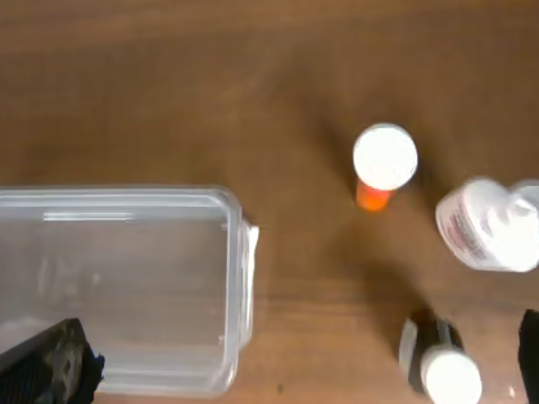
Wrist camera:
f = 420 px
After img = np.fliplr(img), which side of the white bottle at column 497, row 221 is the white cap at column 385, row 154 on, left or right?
right
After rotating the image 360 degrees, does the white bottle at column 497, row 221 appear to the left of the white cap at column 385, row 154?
no
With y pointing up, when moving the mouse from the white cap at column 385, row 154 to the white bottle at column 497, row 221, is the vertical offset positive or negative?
negative
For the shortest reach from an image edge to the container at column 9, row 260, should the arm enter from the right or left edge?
left
